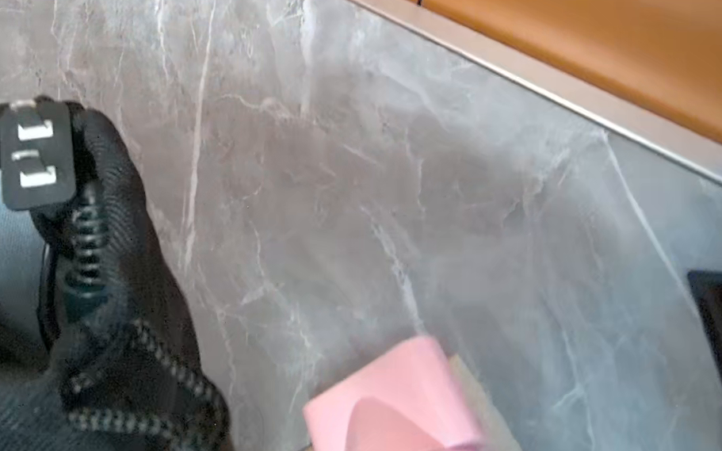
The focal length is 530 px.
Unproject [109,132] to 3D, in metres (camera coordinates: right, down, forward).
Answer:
(-0.063, -0.022, 0.124)

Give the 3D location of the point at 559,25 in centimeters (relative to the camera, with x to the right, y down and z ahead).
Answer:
(11.8, -12.0, 37.9)

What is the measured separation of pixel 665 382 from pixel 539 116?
0.455ft

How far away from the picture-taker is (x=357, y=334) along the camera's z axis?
0.288 m

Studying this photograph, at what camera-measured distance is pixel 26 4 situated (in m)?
0.381

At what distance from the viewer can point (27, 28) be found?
0.369 meters

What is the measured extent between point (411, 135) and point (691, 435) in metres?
0.174

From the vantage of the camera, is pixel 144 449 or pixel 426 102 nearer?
pixel 144 449

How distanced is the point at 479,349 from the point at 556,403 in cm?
3.5

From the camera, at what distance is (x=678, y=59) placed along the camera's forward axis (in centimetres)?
35.7

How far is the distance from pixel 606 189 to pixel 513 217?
0.165 ft

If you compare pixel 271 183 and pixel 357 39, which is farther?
pixel 357 39

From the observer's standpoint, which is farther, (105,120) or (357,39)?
(357,39)

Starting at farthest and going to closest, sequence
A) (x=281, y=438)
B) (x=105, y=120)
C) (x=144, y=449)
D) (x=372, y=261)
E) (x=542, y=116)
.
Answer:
(x=542, y=116) → (x=372, y=261) → (x=281, y=438) → (x=105, y=120) → (x=144, y=449)

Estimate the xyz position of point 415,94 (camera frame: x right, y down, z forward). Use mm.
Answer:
(31, -78, 358)

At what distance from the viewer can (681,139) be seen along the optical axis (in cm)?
36.4

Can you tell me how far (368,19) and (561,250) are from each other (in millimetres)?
184

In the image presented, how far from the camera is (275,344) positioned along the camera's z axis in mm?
282

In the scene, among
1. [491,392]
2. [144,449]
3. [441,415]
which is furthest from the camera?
[491,392]

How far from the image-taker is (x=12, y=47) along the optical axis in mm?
358

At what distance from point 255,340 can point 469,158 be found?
0.158m

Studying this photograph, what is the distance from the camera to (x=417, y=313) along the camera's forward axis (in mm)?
297

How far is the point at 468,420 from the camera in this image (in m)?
0.224
